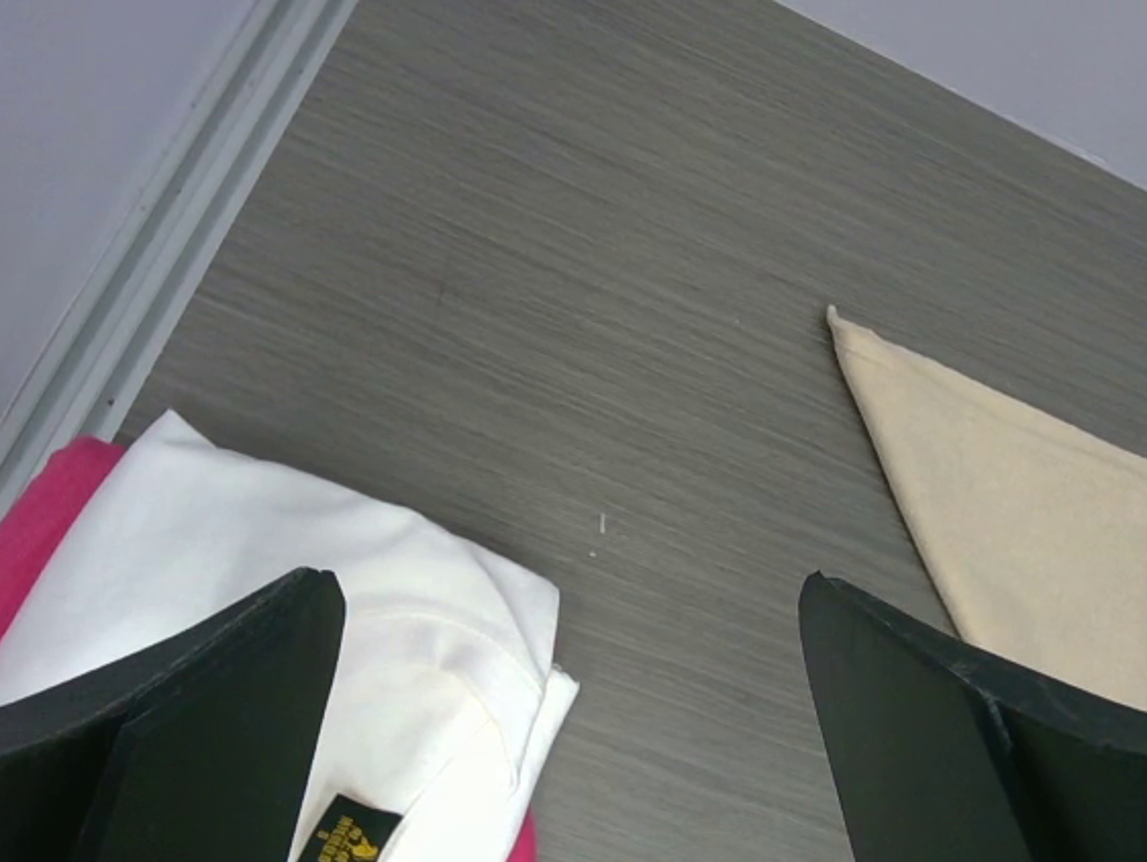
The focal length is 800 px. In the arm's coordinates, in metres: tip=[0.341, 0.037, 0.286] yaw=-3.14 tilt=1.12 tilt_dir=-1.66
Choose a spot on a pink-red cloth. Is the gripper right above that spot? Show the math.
Pink-red cloth: pixel (3, 570)
Where the gripper would land: (482, 648)
Offset right in the picture ≈ -0.203 m
Offset up in the picture ≈ 0.031 m
Picture right, in the arm's axes = (cos(yaw), sin(yaw)) = (cos(-3.14), sin(-3.14)) = (-1.000, -0.002)
Picture up, in the arm's axes = (-sin(yaw), cos(yaw)) = (0.002, -1.000)
Move = offset right * picture right + offset up * picture up = -0.203 * (-1.000, -0.002) + 0.031 * (0.002, -1.000) = (0.203, -0.031) m
Target = tip + move = (0.341, 0.037) + (0.203, -0.031) = (0.544, 0.006) m
Distance to move = sqrt(0.203^2 + (-0.031)^2) = 0.205 m
Lined up (within 0.02 m)? 0.205 >= 0.02, so no
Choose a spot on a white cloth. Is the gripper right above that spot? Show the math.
White cloth: pixel (447, 705)
Where the gripper would land: (482, 648)
Offset right in the picture ≈ -0.014 m
Offset up in the picture ≈ -0.025 m
Picture right, in the arm's axes = (cos(yaw), sin(yaw)) = (cos(-3.14), sin(-3.14)) = (-1.000, -0.002)
Picture up, in the arm's axes = (-sin(yaw), cos(yaw)) = (0.002, -1.000)
Move = offset right * picture right + offset up * picture up = -0.014 * (-1.000, -0.002) + (-0.025) * (0.002, -1.000) = (0.014, 0.025) m
Target = tip + move = (0.341, 0.037) + (0.014, 0.025) = (0.355, 0.062) m
Distance to move = sqrt(0.014^2 + 0.025^2) = 0.029 m
Lined up (within 0.02 m)? 0.029 >= 0.02, so no
